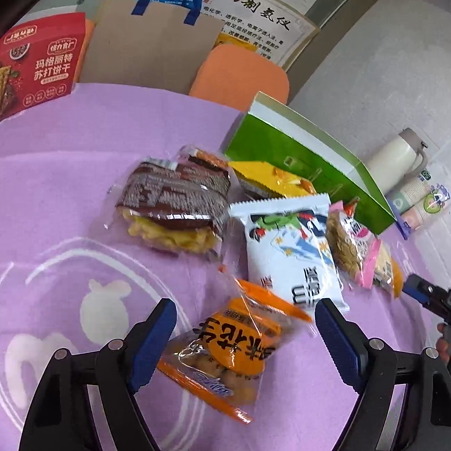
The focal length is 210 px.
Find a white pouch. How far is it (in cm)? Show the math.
Location: (294, 250)
Edge pixels: (247, 265), (330, 251)
Size in the image = √((330 - 247)² + (265 - 251)²) = 84 px
True size ≈ 5.9 cm
Distance = focal length × true size / size in the image = 210 × 5.9 / 84 = 14.8 cm
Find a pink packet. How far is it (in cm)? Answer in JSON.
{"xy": [352, 243], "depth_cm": 17.2}
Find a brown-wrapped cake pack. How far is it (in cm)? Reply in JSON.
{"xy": [176, 201], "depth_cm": 12.8}
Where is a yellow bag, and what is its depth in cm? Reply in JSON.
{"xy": [269, 177], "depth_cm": 17.5}
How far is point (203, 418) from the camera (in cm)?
9.2
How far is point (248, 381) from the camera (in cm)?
9.2
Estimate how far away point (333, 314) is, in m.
0.087
